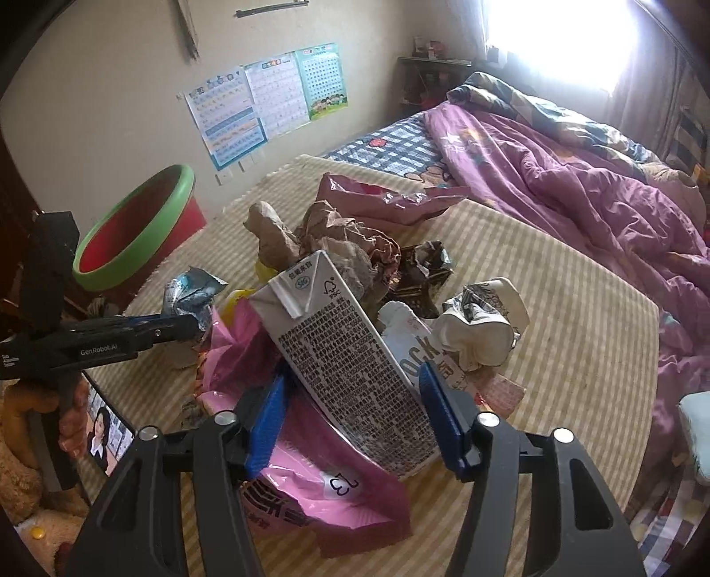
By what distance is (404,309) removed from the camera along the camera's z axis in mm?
161

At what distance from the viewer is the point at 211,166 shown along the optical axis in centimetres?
133.9

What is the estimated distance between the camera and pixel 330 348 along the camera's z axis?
0.116m

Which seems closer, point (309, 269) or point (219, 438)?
point (219, 438)

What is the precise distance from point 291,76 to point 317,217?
6.170 ft

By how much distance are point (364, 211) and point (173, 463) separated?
23.3cm

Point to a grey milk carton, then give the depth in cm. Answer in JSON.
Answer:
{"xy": [337, 355], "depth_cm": 11.6}

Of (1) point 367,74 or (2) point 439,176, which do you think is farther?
(1) point 367,74

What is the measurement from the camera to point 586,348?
162 millimetres

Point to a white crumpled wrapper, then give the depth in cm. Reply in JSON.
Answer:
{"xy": [481, 320], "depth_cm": 12.8}

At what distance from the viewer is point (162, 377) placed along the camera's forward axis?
0.646ft

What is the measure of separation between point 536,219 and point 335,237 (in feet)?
2.446

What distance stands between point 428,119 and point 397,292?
1.368 m

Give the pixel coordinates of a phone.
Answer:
(106,433)

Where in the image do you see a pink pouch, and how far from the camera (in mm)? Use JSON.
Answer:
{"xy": [391, 199], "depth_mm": 232}

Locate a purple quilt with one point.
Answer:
(577, 177)

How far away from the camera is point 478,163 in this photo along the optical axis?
0.863 m

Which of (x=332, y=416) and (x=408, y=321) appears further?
(x=408, y=321)

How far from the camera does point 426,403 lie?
0.101m

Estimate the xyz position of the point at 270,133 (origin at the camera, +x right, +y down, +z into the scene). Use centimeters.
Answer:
(-56.8, -110.0, 151.0)

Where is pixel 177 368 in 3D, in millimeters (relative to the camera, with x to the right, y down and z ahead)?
(-158, 62, 200)

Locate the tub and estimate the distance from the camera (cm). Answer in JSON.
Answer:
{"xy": [132, 231], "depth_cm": 37.7}

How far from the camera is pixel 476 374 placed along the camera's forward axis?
0.142 meters
